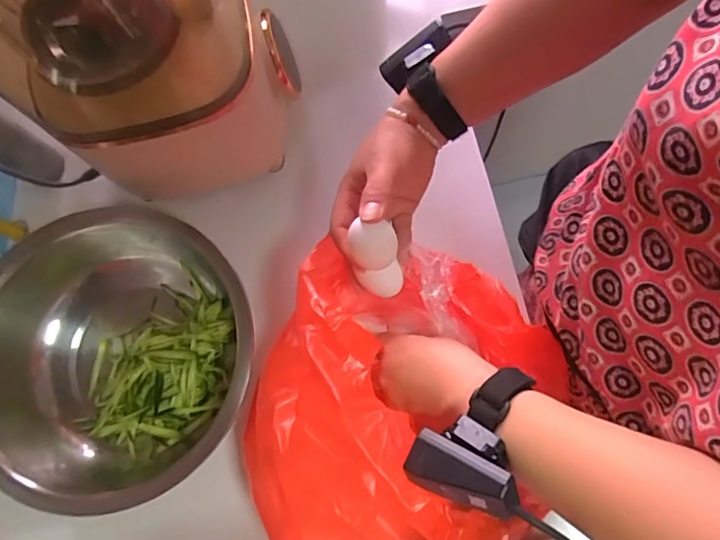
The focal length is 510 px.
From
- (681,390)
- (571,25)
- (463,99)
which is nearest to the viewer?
(681,390)

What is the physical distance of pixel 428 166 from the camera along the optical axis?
48.3cm

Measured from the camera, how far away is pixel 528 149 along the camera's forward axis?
3.249ft

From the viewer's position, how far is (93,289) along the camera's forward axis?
581mm

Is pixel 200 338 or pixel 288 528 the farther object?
pixel 200 338

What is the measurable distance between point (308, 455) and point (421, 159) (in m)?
0.278

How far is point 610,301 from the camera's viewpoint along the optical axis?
1.108 ft

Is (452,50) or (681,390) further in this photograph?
(452,50)

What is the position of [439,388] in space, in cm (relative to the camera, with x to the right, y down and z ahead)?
(6.0, 8.8, 36.8)

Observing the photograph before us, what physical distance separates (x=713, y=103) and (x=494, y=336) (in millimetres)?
233

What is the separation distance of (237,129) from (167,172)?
8.6 cm

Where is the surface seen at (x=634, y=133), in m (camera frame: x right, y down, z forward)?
(0.156, -0.077, 0.279)

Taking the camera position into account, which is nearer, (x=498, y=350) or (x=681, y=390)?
(x=681, y=390)

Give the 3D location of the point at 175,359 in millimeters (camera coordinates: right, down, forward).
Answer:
(-187, 92, 527)

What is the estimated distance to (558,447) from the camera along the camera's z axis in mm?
293

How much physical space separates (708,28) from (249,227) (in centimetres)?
51.5

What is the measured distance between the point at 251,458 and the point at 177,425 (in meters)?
0.110

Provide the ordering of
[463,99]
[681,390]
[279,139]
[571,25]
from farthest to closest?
1. [279,139]
2. [463,99]
3. [571,25]
4. [681,390]

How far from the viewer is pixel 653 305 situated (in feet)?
1.002

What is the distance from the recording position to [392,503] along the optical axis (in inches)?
13.88

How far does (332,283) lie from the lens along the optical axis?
20.88 inches

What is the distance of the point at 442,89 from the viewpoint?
439 millimetres

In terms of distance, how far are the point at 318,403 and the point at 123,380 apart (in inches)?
10.04
